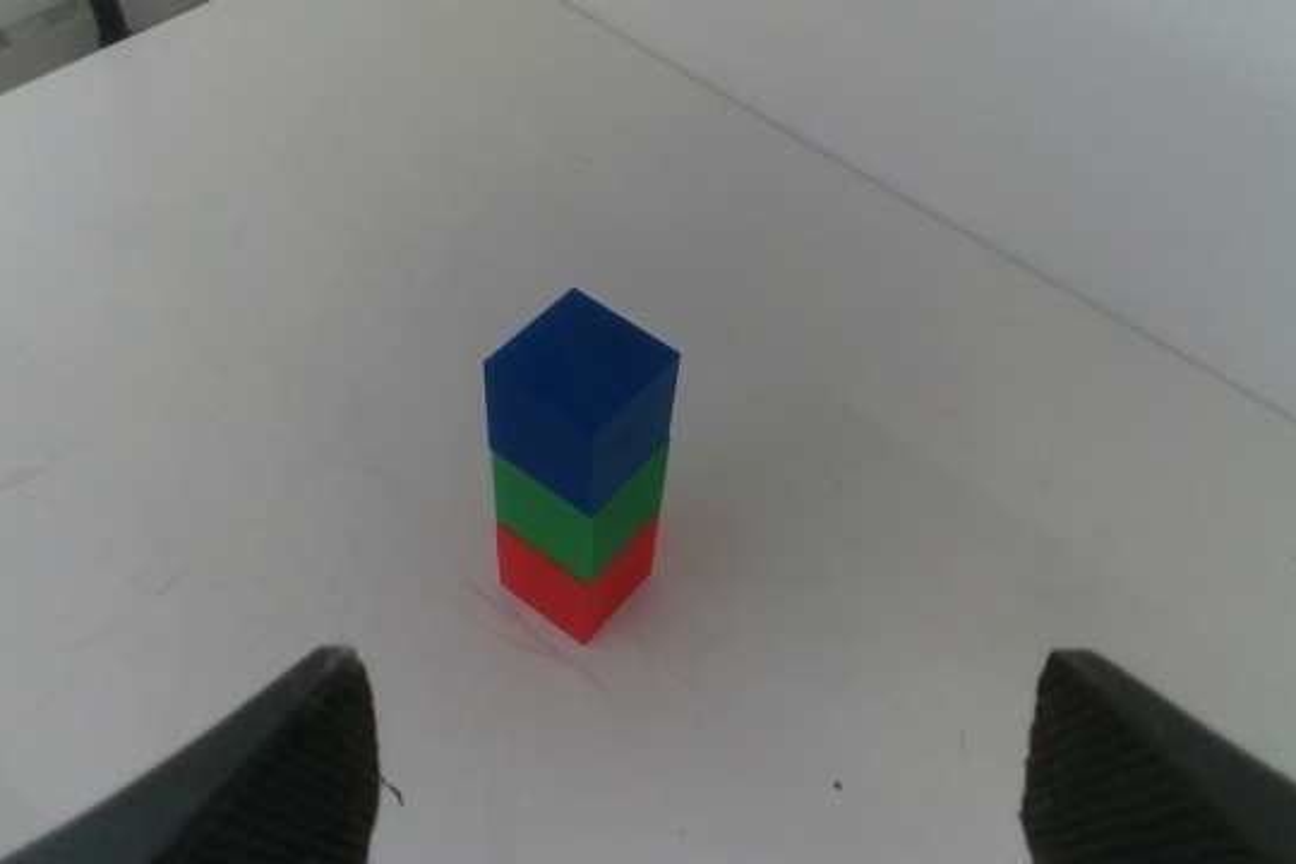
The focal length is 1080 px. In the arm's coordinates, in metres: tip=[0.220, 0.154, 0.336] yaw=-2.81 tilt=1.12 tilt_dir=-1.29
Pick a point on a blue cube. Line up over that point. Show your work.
Blue cube: pixel (584, 370)
Spot straight below the gripper: below the picture
Gap right in the picture: about -0.014 m
Gap up in the picture: about 0.210 m
Picture right, in the arm's axes = (cos(yaw), sin(yaw)) = (cos(-2.81), sin(-2.81)) = (-0.946, -0.326)
Picture up, in the arm's axes = (-sin(yaw), cos(yaw)) = (0.326, -0.946)
Move = gap right * picture right + gap up * picture up = -0.014 * (-0.946, -0.326) + 0.210 * (0.326, -0.946) = (0.082, -0.194) m
Target = tip + move = (0.220, 0.154) + (0.082, -0.194) = (0.302, -0.040) m
Distance to move = sqrt(0.082^2 + (-0.194)^2) = 0.211 m
Lined up already (within 0.02 m)? 0.211 >= 0.02, so no
